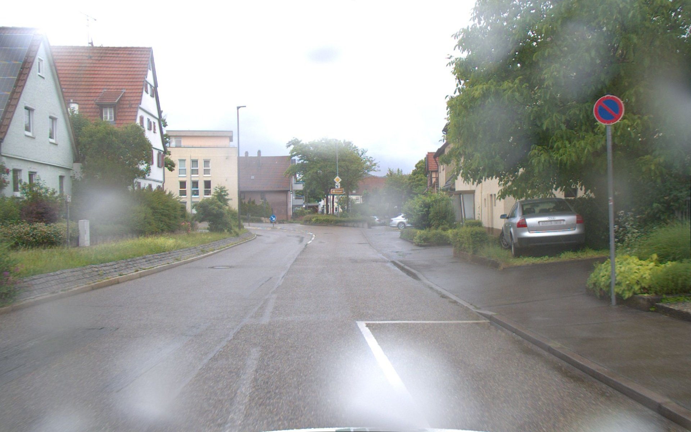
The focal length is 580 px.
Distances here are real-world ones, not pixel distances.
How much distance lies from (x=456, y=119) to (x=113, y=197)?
19510mm

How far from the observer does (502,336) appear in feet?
24.6

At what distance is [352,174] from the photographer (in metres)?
67.2

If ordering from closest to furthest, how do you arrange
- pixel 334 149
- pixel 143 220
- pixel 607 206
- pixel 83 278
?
pixel 83 278 → pixel 607 206 → pixel 143 220 → pixel 334 149

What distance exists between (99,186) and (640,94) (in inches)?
927

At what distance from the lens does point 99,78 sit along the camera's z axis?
134 ft

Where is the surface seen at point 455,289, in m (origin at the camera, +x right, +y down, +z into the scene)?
(2.13, 1.49, 11.83)

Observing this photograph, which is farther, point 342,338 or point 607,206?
point 607,206

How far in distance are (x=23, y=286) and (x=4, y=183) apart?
13.9m

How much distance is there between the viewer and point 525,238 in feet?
47.0

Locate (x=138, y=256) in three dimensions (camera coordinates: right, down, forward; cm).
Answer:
(-563, 111, 1535)

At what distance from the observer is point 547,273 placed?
14.1 m

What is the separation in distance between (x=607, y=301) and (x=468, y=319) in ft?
7.22

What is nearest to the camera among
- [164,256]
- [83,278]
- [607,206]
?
[83,278]

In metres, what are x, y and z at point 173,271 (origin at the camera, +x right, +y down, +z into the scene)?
(-4.82, 1.51, 15.75)

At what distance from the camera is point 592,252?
13786 millimetres

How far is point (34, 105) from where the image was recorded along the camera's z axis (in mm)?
23596

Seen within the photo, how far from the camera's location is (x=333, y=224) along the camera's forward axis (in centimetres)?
5954

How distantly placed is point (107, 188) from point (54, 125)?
12.2 feet

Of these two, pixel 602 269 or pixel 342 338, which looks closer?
pixel 342 338

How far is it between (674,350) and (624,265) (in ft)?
9.75

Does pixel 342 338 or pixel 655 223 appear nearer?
pixel 342 338

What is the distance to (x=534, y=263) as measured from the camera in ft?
45.5
